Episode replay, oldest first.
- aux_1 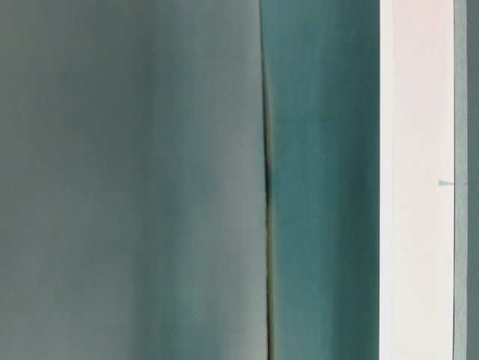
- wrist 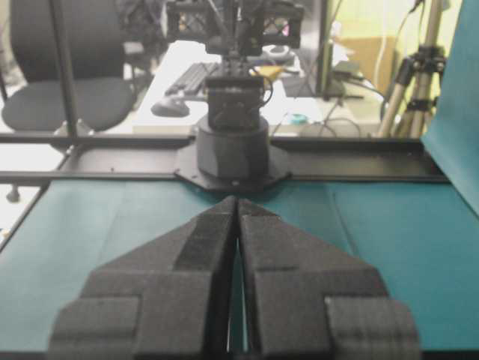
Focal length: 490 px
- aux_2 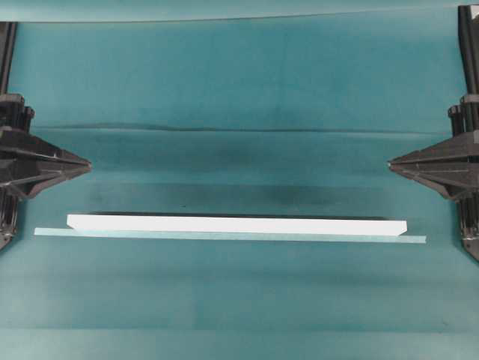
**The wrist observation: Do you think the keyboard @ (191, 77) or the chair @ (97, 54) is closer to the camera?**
keyboard

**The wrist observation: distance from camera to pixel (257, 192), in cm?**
75.8

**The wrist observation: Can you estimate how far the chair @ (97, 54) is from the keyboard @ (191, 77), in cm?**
47.6

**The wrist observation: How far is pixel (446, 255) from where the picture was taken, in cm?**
63.2

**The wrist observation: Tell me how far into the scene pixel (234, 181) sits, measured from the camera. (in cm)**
75.9

